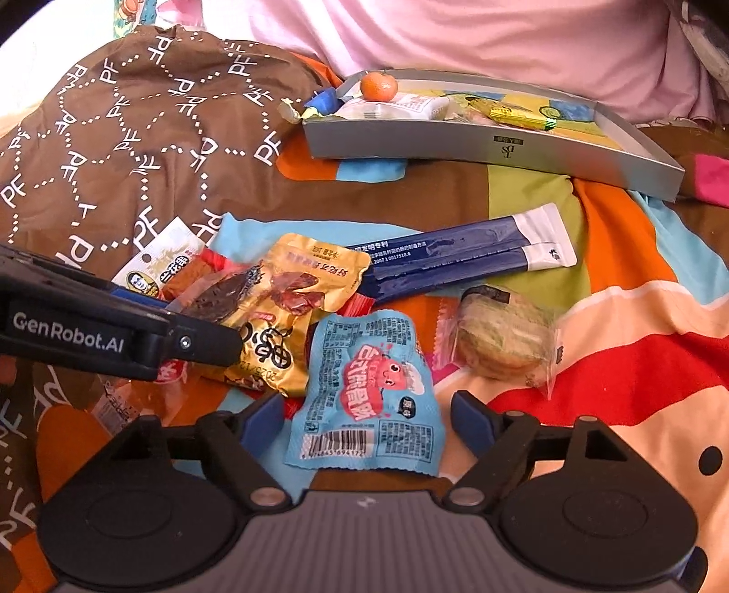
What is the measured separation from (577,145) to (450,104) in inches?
5.48

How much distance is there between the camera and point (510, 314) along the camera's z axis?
16.2 centimetres

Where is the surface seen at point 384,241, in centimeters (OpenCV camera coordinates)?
(1.0, -4.4, 19.7)

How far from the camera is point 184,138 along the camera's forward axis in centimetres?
23.5

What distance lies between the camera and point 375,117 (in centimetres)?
25.0

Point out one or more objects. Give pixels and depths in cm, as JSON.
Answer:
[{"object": "colourful sheet", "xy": [638, 319], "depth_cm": 16.1}]

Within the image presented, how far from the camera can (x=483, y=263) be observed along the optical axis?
187 mm

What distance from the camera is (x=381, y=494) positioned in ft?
0.19

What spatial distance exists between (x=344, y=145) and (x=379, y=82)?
80 mm

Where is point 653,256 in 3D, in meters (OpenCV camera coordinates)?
(0.196, -0.041, 0.168)

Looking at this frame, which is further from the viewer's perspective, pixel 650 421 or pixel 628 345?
pixel 628 345

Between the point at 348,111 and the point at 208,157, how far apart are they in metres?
0.12

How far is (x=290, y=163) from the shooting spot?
0.28 meters

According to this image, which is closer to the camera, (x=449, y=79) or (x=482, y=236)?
(x=482, y=236)

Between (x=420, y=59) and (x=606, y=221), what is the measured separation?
341 millimetres

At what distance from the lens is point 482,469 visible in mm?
64

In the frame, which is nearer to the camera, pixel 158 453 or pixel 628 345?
pixel 158 453

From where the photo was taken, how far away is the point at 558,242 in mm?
189
